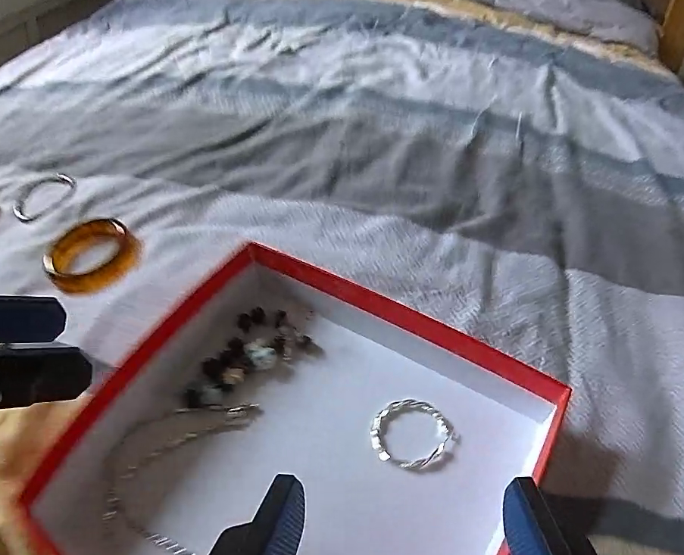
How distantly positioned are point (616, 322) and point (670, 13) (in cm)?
157.7

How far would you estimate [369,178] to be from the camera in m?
0.40

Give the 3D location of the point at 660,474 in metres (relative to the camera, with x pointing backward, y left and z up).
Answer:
(-0.197, -0.175, -0.103)

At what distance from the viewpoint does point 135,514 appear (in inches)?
7.84

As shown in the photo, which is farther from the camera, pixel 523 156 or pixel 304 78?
pixel 304 78

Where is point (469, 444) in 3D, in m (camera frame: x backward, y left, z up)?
(-0.222, -0.065, -0.085)

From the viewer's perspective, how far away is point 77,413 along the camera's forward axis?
0.659 feet

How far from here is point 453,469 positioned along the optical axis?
0.21m

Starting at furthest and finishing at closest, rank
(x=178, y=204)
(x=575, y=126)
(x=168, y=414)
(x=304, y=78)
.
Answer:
(x=304, y=78), (x=575, y=126), (x=178, y=204), (x=168, y=414)

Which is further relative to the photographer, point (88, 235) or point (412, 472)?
point (88, 235)

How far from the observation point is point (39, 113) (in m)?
0.57

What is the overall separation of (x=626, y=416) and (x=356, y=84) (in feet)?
1.65

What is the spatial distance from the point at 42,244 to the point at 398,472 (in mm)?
345

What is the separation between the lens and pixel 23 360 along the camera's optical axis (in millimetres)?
122

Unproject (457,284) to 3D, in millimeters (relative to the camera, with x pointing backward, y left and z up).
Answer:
(-300, -75, -4)

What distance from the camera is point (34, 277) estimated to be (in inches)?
12.59

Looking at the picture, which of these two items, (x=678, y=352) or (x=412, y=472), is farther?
(x=678, y=352)

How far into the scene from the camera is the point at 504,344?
0.866 feet

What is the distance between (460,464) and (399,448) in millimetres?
32

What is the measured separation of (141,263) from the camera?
0.33 metres

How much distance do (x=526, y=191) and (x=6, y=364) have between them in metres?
0.40

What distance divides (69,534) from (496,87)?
679mm

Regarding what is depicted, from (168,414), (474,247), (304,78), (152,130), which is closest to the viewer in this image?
(168,414)
